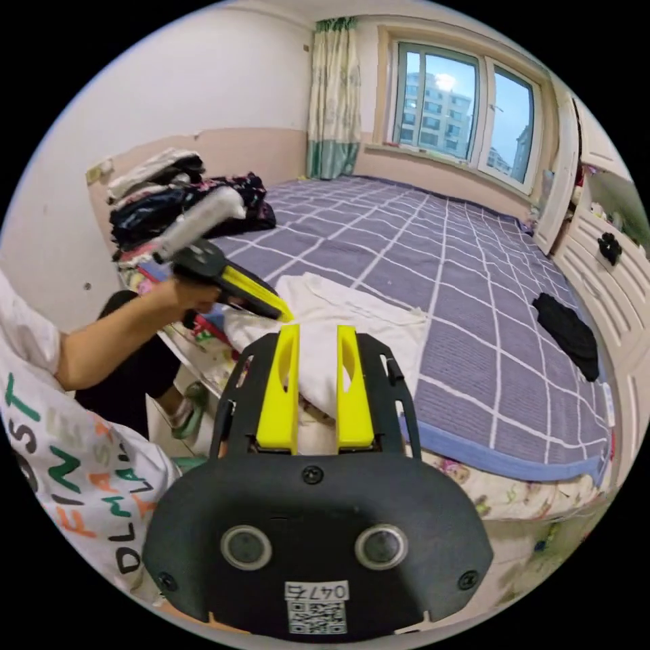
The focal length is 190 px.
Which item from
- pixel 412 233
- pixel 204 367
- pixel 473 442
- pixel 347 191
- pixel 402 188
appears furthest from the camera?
pixel 402 188

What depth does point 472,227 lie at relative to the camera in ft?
4.41

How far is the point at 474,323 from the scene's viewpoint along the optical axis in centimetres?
56.7

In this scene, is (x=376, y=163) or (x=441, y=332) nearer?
(x=441, y=332)

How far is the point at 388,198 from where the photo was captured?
1640 mm

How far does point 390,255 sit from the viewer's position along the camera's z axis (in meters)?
0.83

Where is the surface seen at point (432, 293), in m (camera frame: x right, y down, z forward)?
(0.407, -0.143, 0.663)

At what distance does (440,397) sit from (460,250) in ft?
3.32

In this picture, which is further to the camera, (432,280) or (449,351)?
(432,280)

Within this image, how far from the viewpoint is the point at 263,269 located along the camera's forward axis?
0.72 meters

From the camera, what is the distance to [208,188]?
2.384ft

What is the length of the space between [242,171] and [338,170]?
4.730 ft

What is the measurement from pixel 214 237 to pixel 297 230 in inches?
19.50

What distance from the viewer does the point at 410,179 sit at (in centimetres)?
211.4

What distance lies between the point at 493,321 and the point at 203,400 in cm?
159.9

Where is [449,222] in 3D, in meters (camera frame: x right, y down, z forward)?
(1.081, -0.961, 1.330)

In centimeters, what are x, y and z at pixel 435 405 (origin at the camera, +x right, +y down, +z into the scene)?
(25.6, 17.7, 39.0)

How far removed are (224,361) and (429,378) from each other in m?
0.54

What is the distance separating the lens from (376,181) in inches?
92.99

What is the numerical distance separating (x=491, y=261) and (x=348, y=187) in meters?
1.87

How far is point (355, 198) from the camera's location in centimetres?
152.0

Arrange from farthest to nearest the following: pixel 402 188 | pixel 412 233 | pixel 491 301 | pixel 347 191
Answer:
pixel 402 188 > pixel 347 191 > pixel 412 233 > pixel 491 301

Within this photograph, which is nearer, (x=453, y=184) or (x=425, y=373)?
(x=425, y=373)
